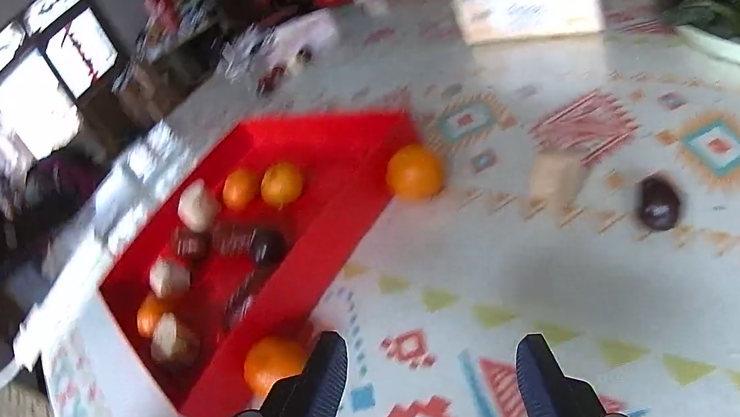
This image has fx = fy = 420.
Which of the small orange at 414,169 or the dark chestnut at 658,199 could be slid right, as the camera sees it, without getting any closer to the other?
the dark chestnut
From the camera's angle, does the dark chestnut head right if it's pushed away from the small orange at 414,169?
yes
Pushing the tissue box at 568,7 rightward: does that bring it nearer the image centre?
no
